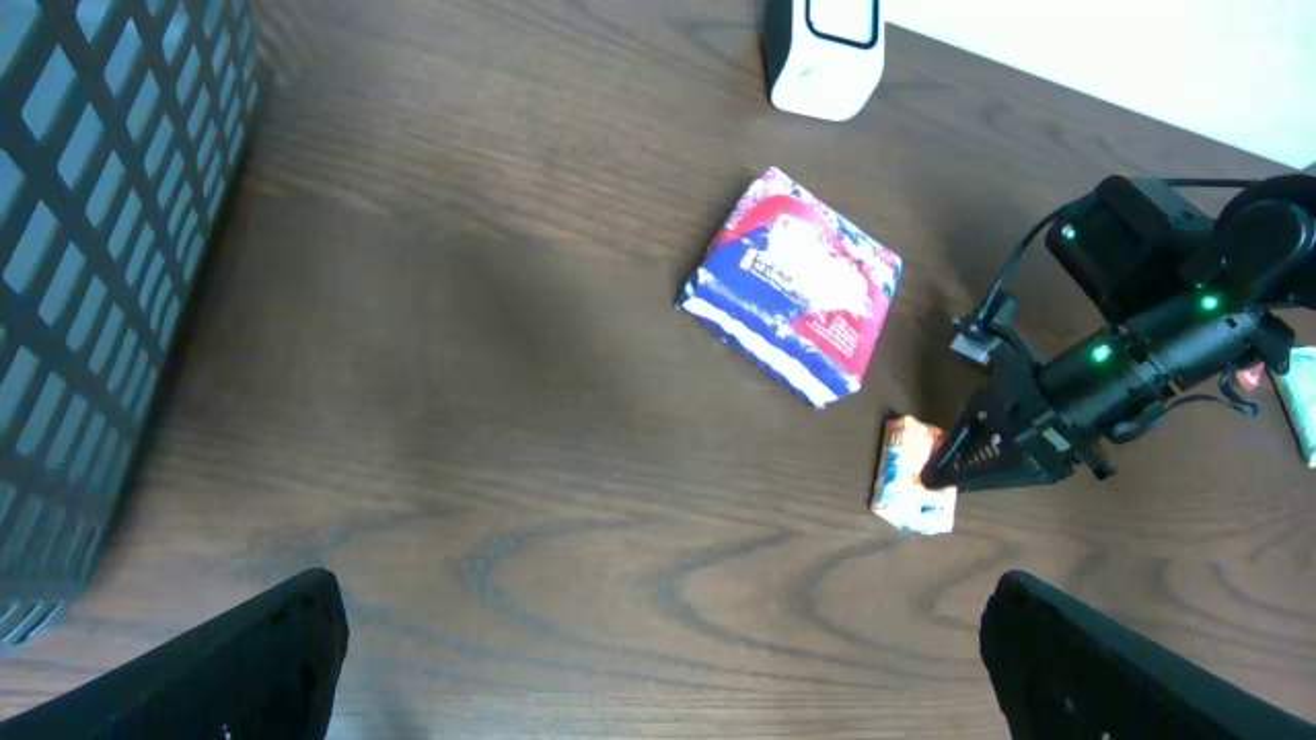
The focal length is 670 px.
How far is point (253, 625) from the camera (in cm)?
7.6
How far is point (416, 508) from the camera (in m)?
0.371
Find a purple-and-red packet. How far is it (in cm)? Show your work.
Position in the image: (788, 290)
Opposite edges: (721, 233), (874, 344)
Size in pixels = √((874 - 721)² + (344 - 233)²) = 189 px
Physical size ≈ 13.5 cm
Depth = focal length × physical size / size in pixels = 670 × 13.5 / 189 = 47.9 cm
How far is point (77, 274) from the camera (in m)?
0.230
